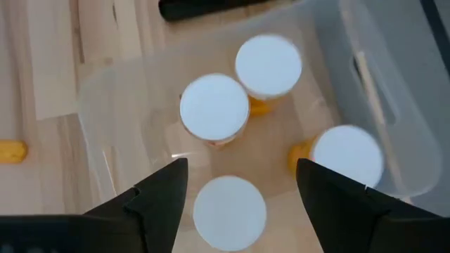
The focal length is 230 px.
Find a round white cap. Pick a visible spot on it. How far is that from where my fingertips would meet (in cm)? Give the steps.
Where the fingertips would meet: at (247, 166), depth ≈ 10.9 cm
Round white cap: at (347, 152), depth ≈ 14.1 cm
Ahead = object depth - fingertip depth = 14.1 - 10.9 = 3.2 cm
Right of the fingertips ≈ 6.6 cm
Down from the fingertips ≈ -0.3 cm
Distance = √(ahead² + right² + down²) = √(3.2² + 6.6² + (-0.3)²) = 7.3 cm
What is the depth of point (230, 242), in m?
0.136
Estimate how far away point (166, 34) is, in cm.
23.5
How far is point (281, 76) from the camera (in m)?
0.151
